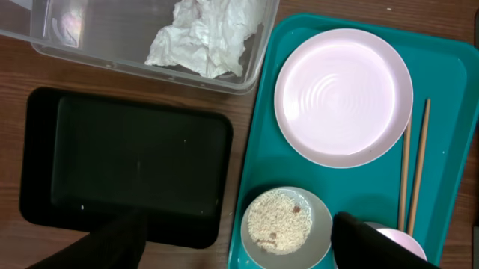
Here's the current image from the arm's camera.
If the image were flipped top to bottom before planning, on which side, left or right, would the shallow black tray at [122, 155] appear? Format: JSON
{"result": "left"}

With the gripper at the image centre, which of its sides is more likely to bump the shallow black tray at [122, 155], right or left? Format: JSON
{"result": "left"}

Between the round pale pink plate at [343, 93] and the image centre, which has the smaller pixel x-coordinate, the centre or the object? Format: JSON
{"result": "the centre"}

